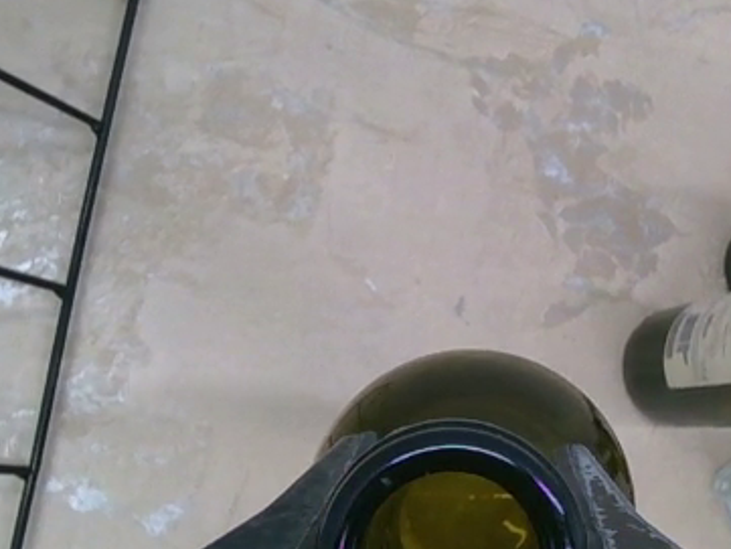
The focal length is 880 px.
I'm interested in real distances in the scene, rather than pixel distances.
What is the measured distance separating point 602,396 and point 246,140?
0.254 m

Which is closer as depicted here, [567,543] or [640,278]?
[567,543]

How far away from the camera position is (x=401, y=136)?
515 mm

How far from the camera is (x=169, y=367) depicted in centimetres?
46.5

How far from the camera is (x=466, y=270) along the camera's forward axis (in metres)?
0.511

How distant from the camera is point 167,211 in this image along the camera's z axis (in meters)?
0.479

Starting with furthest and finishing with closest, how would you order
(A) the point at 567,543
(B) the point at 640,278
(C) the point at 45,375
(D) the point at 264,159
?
(B) the point at 640,278
(D) the point at 264,159
(C) the point at 45,375
(A) the point at 567,543

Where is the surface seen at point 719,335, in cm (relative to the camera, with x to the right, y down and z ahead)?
(18.1, 3.1, 42.4)

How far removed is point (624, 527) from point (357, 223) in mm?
403

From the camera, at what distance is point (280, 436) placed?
0.471 meters

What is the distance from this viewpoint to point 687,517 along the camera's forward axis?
20.30 inches

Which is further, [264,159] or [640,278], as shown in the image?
[640,278]

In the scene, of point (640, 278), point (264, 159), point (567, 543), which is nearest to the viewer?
point (567, 543)

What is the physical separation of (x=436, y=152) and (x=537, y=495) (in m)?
0.424

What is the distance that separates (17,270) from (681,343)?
341 mm

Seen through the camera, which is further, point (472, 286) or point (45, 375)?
point (472, 286)

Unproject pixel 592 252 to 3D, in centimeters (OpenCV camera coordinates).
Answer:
(14.2, -1.4, 53.2)

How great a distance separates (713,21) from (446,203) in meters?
0.246

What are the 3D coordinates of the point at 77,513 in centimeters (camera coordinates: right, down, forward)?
(-13.6, 11.6, 44.5)

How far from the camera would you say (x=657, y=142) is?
0.555 m

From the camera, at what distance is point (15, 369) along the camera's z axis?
1.474 ft

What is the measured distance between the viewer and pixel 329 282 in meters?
0.491
